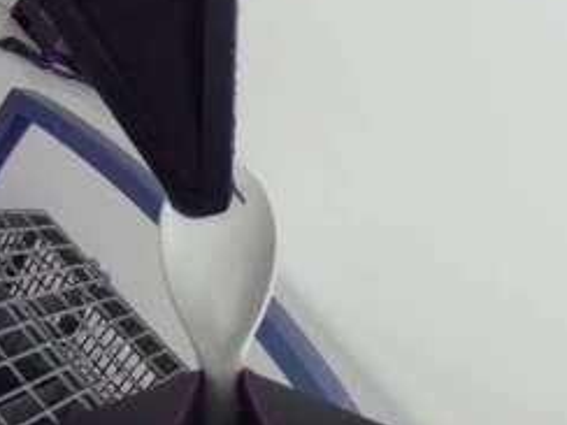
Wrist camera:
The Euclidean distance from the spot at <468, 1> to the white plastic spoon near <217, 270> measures 754 mm.
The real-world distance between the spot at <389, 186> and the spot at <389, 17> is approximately 267 mm.
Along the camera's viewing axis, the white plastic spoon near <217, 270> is 107 mm out.
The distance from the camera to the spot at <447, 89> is 727 mm.
